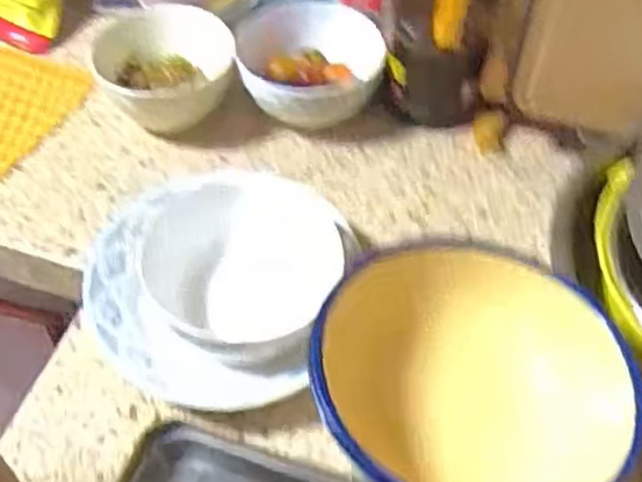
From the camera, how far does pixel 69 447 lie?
20.76 inches

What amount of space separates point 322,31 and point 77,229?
0.301 meters

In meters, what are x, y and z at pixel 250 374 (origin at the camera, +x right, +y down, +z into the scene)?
(-0.048, 0.090, 0.526)

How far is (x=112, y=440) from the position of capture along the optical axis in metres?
0.530

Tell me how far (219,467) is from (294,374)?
0.090m

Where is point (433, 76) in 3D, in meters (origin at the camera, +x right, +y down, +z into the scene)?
(0.099, -0.145, 0.702)

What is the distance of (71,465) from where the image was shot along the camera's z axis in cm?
51.5

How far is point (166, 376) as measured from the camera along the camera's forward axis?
522mm

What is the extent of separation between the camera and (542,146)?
27.59 inches

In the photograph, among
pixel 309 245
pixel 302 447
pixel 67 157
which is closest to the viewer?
pixel 302 447

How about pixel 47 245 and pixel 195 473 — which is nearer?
pixel 195 473

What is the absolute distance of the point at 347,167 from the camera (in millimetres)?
704

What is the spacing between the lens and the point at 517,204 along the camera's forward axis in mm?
672

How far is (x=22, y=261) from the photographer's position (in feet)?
2.125

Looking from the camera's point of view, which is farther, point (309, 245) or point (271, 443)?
point (309, 245)

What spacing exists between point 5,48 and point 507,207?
20.51 inches

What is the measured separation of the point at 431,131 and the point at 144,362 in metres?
0.344

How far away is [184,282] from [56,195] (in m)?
0.158

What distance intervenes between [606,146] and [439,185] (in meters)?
0.137

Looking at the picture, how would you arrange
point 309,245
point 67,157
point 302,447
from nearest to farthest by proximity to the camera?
point 302,447 → point 309,245 → point 67,157

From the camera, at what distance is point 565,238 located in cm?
59.5

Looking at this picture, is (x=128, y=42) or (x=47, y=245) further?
(x=128, y=42)

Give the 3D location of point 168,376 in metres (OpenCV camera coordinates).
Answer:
(-0.102, 0.091, 0.522)
